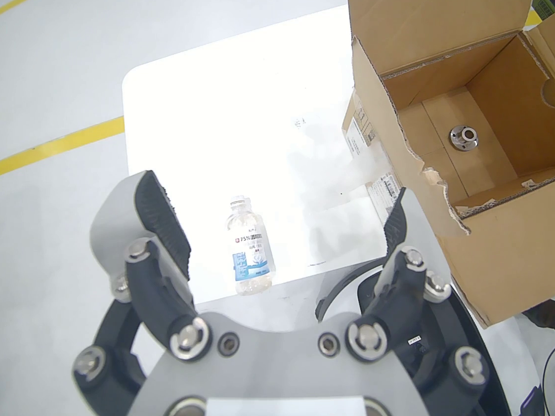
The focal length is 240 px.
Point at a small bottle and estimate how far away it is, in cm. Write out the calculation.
Location: (252, 251)
Endpoints: (241, 195), (257, 292)
Size in the image = √((257 − 241)² + (292 − 195)²) = 98 px
Real size ≈ 17.8 cm
Depth = focal length × real size ÷ size in the image = 240 × 17.8 ÷ 98 = 43.6 cm
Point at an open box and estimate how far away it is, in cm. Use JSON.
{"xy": [513, 241], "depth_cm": 24.8}
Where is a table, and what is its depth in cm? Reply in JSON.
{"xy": [212, 113], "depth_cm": 49.7}
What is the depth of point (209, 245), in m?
0.46
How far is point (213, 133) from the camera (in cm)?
49.0
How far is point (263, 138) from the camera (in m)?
0.48
